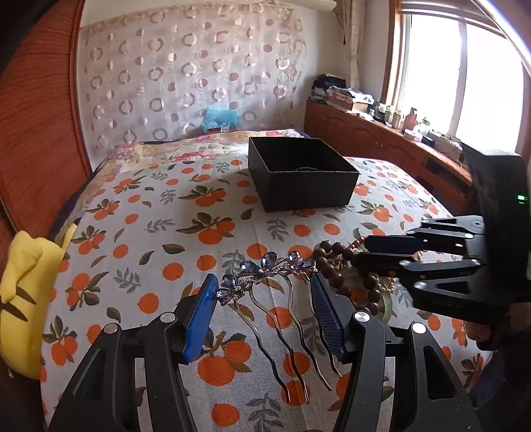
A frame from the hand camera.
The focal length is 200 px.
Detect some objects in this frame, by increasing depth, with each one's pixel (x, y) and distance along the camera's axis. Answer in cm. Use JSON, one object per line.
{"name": "brown bead bracelet", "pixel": [330, 259], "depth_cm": 19.7}
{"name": "black open box", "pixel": [287, 173], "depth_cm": 22.1}
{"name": "pink bottle", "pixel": [410, 121], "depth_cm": 114.3}
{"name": "brown wooden cabinet", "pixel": [351, 135], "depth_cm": 155.9}
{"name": "blue plastic bag", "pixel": [213, 118], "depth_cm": 179.4}

